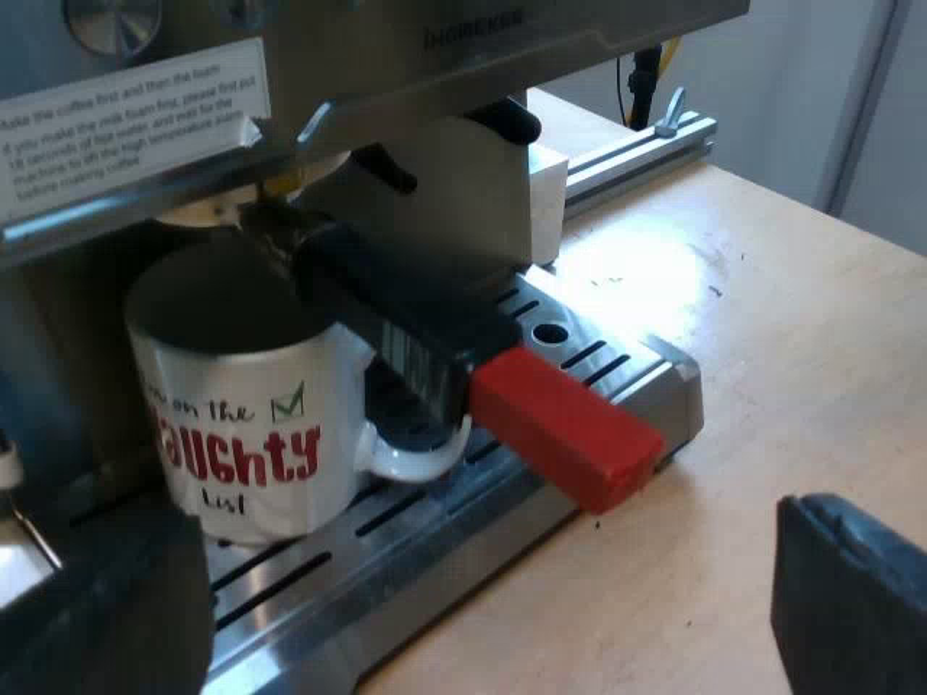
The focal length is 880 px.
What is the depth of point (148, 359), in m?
0.298
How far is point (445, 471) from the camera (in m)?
0.366
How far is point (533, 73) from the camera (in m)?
0.276
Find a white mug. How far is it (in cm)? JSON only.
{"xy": [268, 445], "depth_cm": 31.3}
